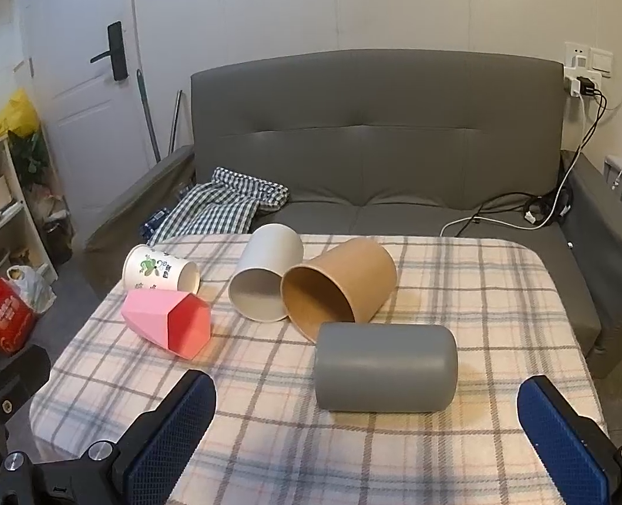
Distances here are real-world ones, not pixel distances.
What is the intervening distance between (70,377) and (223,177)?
868mm

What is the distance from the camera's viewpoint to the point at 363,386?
0.239m

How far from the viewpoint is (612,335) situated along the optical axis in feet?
1.676

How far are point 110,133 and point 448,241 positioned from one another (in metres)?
1.542

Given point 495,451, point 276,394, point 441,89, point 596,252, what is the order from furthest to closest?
point 441,89 → point 596,252 → point 276,394 → point 495,451

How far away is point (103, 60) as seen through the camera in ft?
3.981

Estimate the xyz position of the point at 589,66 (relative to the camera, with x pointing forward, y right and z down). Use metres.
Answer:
(0.729, 0.794, -0.581)

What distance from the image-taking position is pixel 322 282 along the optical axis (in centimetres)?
37.5

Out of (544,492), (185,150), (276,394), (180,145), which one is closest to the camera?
(544,492)

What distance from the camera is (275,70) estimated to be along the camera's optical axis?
38.80 inches

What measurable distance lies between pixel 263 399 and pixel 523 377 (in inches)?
9.15

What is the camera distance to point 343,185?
3.433 feet

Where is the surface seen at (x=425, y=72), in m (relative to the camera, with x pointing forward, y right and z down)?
(0.854, 0.290, -0.490)

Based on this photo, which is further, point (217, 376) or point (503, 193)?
point (503, 193)

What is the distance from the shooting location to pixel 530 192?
2.864 feet

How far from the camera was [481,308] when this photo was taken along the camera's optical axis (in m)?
0.350

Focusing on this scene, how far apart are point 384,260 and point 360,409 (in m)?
0.149

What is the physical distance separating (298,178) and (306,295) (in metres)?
0.767

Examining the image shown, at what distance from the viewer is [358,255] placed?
0.332 meters

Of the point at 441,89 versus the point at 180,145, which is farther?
the point at 180,145

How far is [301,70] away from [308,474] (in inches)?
39.55

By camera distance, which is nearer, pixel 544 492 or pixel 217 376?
pixel 544 492

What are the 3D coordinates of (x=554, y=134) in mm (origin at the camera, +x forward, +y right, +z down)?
(791, 653, -338)
